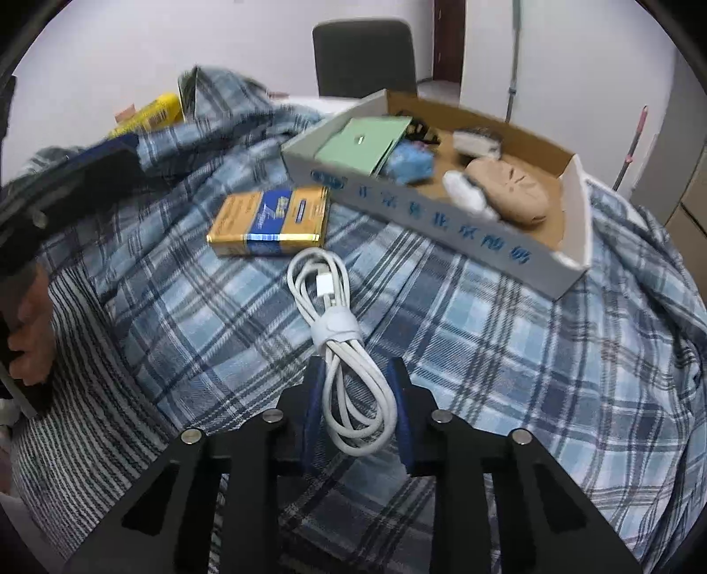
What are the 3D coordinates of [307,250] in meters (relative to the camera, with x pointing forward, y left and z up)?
(0.173, 0.029, 0.029)

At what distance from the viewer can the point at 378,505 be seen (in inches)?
3.92

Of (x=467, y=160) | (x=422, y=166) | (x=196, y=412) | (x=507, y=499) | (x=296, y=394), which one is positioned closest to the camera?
(x=507, y=499)

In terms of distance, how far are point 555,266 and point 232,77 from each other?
0.384m

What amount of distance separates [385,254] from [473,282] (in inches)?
2.40

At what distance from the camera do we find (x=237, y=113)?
0.813ft

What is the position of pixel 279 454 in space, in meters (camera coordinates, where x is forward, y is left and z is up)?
(0.065, 0.021, -0.045)

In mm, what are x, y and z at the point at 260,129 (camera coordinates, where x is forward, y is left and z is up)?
(247, 102, 182)

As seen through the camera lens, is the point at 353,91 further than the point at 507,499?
Yes

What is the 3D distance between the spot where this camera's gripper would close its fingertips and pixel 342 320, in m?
0.025

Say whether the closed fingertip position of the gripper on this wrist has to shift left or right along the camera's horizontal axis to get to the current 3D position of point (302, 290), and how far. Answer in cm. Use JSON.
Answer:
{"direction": "left", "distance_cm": 3.0}

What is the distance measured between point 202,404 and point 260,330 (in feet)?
0.189

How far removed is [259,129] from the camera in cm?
24.7

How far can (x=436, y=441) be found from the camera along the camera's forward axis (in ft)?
0.230

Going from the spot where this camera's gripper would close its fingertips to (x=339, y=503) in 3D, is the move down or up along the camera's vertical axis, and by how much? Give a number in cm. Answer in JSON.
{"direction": "down", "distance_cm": 6.2}

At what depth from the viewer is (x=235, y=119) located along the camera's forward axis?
23.6 centimetres

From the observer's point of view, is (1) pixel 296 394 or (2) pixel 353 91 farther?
(2) pixel 353 91

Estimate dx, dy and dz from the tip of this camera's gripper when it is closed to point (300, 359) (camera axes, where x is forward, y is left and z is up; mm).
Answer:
(12, 29, 2)

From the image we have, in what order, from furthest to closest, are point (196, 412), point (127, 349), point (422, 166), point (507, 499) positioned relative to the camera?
point (422, 166)
point (127, 349)
point (196, 412)
point (507, 499)

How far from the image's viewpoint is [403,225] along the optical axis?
191 mm

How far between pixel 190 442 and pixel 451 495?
72 millimetres

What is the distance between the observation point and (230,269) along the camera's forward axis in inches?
7.27

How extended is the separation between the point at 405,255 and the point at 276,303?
0.088 metres

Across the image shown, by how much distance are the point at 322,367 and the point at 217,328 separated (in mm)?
87

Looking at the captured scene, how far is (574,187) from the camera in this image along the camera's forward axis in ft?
0.574

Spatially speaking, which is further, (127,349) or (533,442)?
(127,349)

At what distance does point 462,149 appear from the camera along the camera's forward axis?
0.713ft
